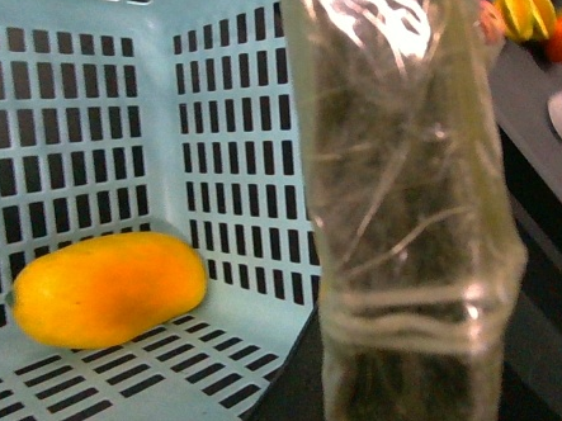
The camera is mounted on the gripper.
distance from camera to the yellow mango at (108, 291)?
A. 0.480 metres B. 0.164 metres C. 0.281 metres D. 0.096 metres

C.

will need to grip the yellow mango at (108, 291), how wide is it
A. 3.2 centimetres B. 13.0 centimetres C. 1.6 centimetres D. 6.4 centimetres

D.

